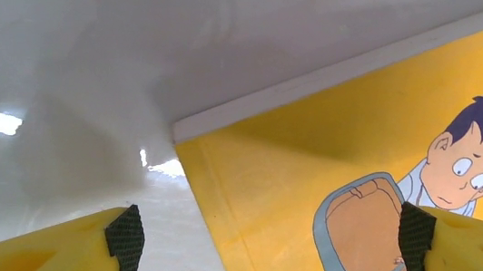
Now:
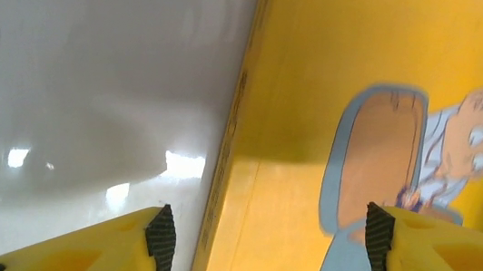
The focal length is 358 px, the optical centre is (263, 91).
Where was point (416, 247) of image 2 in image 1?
on the gripper
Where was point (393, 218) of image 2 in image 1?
on the gripper
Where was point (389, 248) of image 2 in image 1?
on the gripper
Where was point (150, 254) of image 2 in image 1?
on the gripper
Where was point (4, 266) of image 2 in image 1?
on the gripper
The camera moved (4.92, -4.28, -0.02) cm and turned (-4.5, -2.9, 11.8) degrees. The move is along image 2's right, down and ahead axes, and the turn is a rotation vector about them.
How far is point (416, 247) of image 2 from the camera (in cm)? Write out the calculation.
In image 1: it moves with the camera, so can't triangulate
Estimated depth ≈ 6.8 cm
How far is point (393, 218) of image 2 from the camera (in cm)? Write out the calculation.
In image 1: it moves with the camera, so can't triangulate
Estimated depth ≈ 7.9 cm
